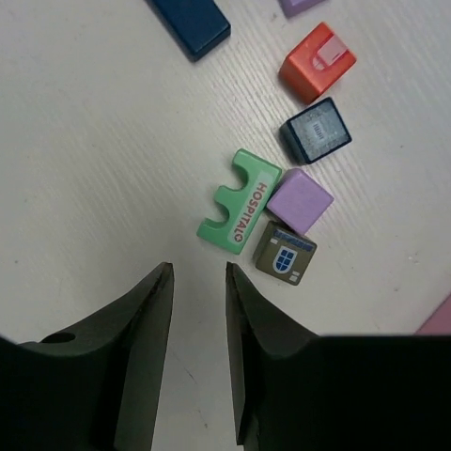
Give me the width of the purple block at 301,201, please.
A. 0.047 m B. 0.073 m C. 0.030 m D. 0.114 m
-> C. 0.030 m
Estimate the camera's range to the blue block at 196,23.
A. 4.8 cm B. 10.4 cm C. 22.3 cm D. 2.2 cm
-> C. 22.3 cm
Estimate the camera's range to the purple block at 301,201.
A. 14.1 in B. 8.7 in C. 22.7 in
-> B. 8.7 in
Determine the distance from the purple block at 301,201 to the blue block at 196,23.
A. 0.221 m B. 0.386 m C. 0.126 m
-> C. 0.126 m
